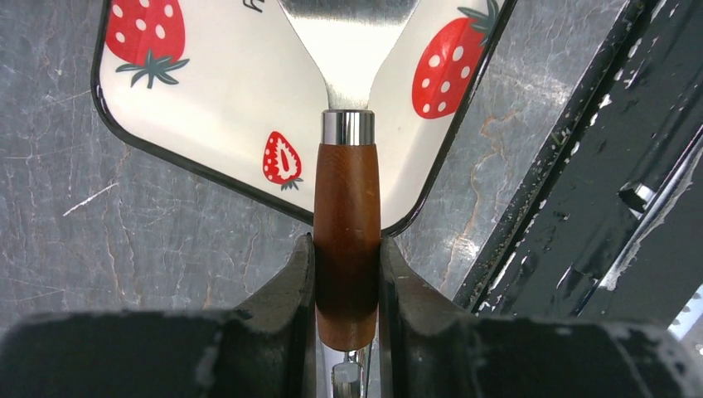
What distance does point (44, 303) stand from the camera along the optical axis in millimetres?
344

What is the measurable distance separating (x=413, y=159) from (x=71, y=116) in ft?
0.935

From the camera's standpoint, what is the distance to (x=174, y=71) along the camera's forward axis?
10.61 inches

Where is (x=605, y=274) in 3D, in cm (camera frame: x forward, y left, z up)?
(24.4, -17.0, -5.0)

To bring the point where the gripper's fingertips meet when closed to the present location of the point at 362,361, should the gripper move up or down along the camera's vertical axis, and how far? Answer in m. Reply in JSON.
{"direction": "down", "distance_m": 0.048}

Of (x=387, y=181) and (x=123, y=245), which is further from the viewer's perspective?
(x=123, y=245)

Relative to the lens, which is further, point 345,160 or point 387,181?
point 387,181

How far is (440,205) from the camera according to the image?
0.258 meters

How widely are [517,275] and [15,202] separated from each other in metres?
0.437

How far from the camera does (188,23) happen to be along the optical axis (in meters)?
0.261

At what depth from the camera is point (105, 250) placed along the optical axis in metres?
0.319

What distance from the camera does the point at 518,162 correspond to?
0.798ft

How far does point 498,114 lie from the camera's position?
0.240 meters

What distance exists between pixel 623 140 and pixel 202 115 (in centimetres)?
29.3

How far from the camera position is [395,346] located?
0.267ft

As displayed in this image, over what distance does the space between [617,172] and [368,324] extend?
0.202 metres

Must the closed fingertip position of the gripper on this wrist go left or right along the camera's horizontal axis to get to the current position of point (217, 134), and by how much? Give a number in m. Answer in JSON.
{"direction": "left", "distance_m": 0.105}

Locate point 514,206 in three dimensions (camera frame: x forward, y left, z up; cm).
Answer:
(25.0, -10.9, -0.4)

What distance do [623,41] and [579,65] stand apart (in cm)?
2.7

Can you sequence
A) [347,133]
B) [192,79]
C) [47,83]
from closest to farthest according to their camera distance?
[347,133] → [192,79] → [47,83]

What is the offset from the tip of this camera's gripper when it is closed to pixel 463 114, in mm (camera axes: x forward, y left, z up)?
(79, -69, 74)

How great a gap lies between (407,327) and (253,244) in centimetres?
24.3

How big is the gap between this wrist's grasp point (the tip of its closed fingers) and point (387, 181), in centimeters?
11.5

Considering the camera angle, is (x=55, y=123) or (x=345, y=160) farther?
(x=55, y=123)

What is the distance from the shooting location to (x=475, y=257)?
262 millimetres

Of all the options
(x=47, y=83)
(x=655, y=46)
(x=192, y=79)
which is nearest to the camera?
(x=655, y=46)

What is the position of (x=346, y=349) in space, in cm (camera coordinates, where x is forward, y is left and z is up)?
(13.8, 0.4, -5.7)
